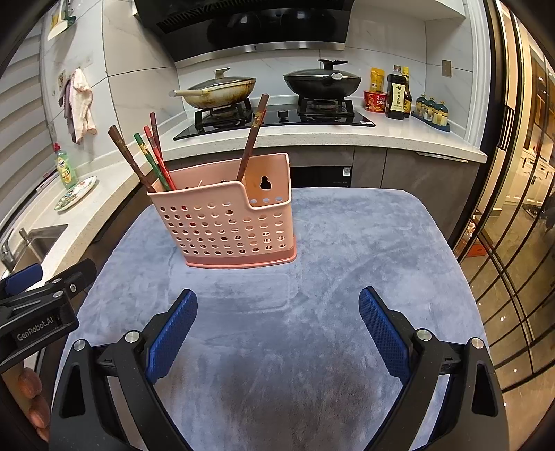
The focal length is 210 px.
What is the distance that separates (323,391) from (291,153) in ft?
2.063

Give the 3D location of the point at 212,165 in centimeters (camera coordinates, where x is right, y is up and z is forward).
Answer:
(-9.0, 9.3, 27.5)

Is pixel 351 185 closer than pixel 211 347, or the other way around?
pixel 211 347

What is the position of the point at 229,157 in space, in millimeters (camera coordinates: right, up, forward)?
(-161, 248, 659)

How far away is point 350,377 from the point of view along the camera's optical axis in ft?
0.611

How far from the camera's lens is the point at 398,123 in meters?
0.721

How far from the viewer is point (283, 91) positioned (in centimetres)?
97.3

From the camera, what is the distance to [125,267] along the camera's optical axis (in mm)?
339

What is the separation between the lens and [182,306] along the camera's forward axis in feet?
0.322

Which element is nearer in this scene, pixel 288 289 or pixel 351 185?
pixel 288 289

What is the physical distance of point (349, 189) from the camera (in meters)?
0.448

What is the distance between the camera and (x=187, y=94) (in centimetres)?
53.2

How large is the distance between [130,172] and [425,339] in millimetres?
725

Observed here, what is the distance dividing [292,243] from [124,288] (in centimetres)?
30.6

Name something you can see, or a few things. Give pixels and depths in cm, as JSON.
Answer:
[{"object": "pink holder", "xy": [222, 222], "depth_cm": 26.2}]

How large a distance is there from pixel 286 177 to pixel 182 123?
39.89 inches

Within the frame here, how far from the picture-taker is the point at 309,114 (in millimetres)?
748

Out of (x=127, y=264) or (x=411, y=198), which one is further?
(x=411, y=198)
